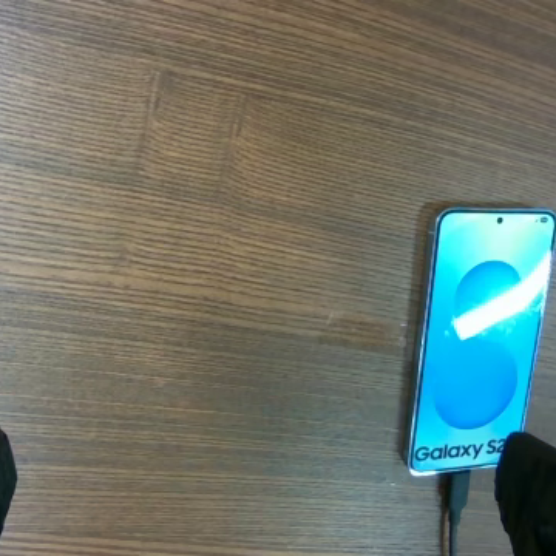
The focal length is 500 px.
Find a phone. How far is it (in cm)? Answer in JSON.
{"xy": [494, 241], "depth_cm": 25.1}
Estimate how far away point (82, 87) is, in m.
0.201
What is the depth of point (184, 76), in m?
0.209
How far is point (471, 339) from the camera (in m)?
0.262
